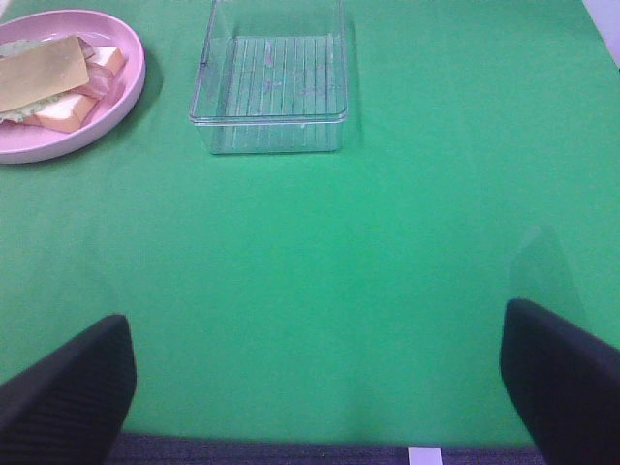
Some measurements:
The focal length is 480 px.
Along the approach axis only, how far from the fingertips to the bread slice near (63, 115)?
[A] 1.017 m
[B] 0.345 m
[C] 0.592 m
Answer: B
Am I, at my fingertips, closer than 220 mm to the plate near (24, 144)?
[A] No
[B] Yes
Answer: A
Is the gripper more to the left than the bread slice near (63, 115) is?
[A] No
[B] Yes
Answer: A
